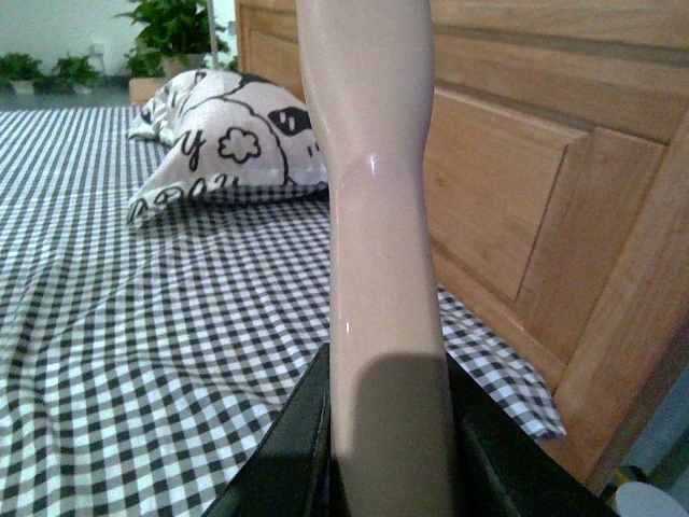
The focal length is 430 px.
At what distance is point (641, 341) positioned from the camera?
13.61 inches

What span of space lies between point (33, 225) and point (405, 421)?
79.6 centimetres

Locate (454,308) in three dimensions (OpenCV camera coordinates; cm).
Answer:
(14.3, 5.9, 55.6)

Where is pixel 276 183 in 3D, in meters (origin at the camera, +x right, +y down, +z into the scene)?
(-0.118, -0.138, 0.740)

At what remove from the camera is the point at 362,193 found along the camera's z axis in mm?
96

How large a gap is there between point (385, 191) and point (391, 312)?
0.03 meters

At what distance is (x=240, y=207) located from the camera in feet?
2.54

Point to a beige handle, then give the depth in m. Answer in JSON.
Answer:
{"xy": [377, 217], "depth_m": 0.093}

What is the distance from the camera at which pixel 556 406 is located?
16.88 inches

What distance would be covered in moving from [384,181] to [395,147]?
1.1 centimetres

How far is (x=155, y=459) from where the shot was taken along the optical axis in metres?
0.34

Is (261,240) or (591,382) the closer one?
(591,382)

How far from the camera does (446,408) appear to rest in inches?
3.04

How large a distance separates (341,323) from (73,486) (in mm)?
345

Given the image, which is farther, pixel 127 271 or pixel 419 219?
pixel 127 271

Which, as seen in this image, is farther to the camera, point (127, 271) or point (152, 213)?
point (152, 213)

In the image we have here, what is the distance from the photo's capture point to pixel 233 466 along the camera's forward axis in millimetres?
342

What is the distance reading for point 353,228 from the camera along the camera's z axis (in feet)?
0.30
